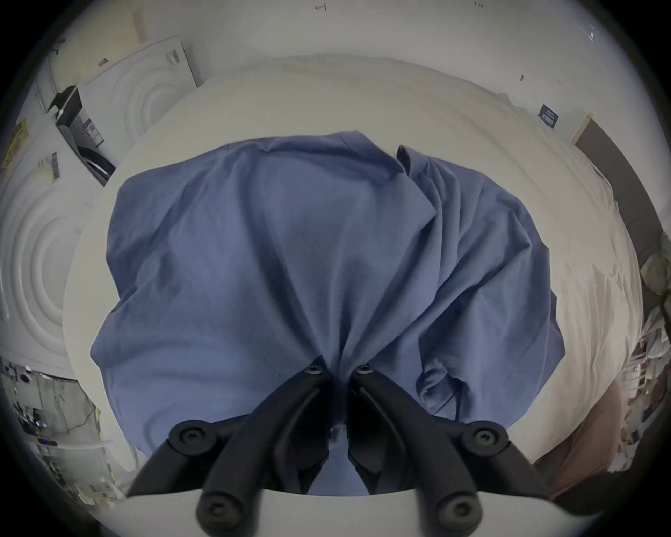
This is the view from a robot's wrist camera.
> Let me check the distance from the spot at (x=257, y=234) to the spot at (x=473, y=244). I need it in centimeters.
18.3 centimeters
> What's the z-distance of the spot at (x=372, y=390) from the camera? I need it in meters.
0.070 meters
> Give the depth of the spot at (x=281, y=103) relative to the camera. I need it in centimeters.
23.9 centimeters
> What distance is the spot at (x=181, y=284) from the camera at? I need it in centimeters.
13.1 centimeters
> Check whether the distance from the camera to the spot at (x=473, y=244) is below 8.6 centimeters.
no
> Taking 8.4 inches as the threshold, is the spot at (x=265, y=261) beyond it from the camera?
no
